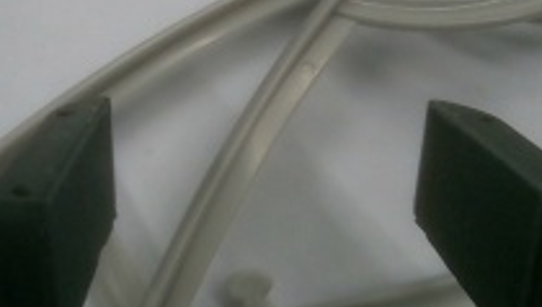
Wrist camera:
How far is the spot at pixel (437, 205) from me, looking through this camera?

~0.096m

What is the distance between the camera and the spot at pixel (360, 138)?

~0.144m

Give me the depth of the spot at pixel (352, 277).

~0.134m

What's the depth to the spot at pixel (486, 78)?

~0.150m

